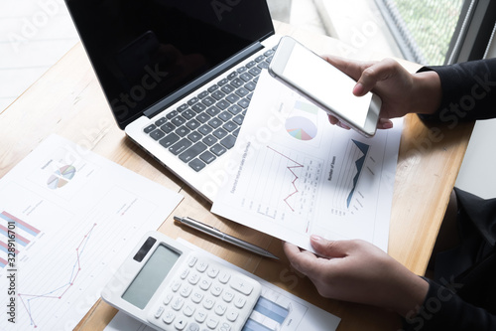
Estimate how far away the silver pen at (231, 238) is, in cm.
56.0
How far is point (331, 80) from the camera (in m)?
0.626
